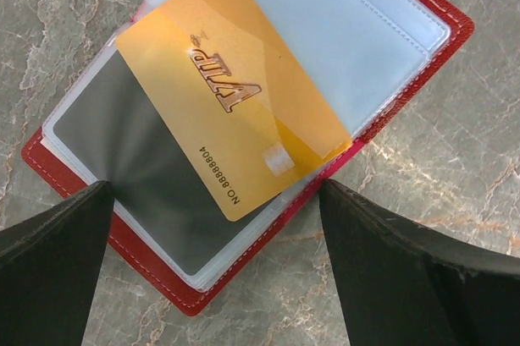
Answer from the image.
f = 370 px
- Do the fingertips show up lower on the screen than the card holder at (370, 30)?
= yes
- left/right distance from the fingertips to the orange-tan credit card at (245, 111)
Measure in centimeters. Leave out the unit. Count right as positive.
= 1.1
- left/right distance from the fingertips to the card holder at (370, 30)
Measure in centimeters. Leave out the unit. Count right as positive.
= 5.6
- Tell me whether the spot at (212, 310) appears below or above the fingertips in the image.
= below
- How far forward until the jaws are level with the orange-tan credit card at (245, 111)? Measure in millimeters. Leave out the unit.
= 15
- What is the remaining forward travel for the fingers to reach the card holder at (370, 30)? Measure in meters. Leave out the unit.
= 0.033
